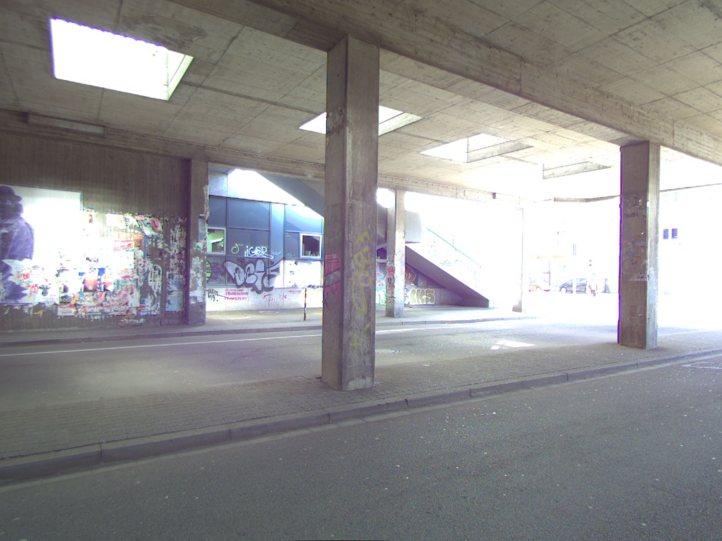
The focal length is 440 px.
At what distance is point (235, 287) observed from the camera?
54.1 ft

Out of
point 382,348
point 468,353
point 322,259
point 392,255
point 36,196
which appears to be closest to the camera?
point 322,259

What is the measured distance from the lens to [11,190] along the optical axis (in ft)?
32.7

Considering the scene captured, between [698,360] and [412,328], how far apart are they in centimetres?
618

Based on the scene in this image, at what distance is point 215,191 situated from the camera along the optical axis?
15.9 meters

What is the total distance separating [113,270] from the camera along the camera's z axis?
36.7ft

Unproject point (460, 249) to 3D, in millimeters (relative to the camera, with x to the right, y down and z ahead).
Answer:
(4464, -927, 20374)

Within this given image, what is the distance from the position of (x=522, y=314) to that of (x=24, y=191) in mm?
16991

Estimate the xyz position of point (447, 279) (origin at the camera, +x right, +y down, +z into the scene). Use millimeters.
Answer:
(4055, 404, 21184)

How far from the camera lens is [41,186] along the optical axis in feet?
33.8

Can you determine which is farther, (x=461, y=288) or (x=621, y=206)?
(x=461, y=288)

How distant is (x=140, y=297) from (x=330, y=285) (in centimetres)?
825

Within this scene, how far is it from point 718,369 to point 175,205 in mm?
12225

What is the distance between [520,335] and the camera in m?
11.0

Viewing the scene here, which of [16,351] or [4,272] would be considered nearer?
[16,351]

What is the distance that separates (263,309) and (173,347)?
7.42m

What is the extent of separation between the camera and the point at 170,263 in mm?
11935

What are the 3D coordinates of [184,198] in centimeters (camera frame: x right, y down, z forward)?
(-489, -191, 1210)

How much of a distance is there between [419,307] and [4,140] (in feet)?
47.0

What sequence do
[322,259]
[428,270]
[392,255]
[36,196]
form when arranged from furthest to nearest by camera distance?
[428,270] > [392,255] > [36,196] > [322,259]

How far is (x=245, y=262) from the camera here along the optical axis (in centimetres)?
1664

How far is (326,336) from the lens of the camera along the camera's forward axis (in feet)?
18.0

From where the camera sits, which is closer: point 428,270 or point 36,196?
point 36,196
